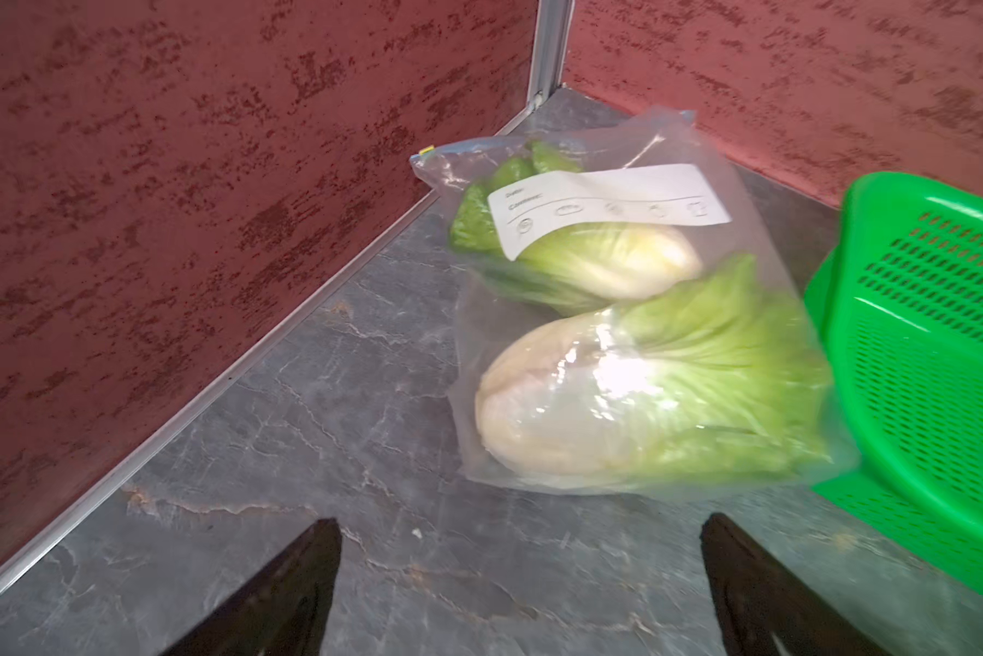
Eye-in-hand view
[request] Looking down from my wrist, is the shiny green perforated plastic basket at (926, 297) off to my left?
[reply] No.
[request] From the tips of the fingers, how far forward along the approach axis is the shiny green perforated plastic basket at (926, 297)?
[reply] 9.1in forward.
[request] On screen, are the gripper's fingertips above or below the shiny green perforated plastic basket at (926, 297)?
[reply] Below.
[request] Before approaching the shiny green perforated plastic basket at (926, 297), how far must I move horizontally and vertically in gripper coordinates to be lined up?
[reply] 13.9in right / 1.4in down.
